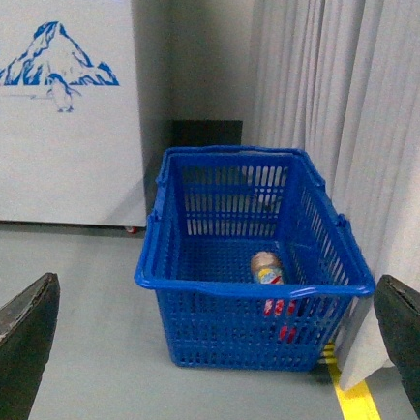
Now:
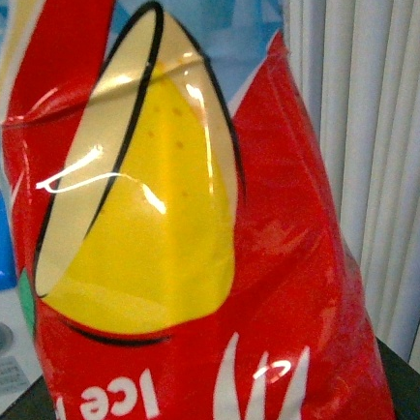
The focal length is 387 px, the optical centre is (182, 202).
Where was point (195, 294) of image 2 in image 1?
out of view
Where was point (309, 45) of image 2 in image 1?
out of view
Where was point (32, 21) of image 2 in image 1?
out of view
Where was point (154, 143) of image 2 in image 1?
out of view
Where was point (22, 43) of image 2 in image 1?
out of view
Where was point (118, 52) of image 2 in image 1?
out of view
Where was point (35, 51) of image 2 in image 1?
out of view
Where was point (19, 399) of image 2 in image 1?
on the gripper
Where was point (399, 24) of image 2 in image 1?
out of view
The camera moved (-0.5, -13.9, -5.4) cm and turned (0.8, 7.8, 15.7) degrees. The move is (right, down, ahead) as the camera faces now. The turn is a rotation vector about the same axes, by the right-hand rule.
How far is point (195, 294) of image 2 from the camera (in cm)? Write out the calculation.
Match in image 1: out of view, so can't triangulate
Depth ≈ 6.3 cm
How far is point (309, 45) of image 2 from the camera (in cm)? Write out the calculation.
Match in image 1: out of view, so can't triangulate
Depth ≈ 47.4 cm
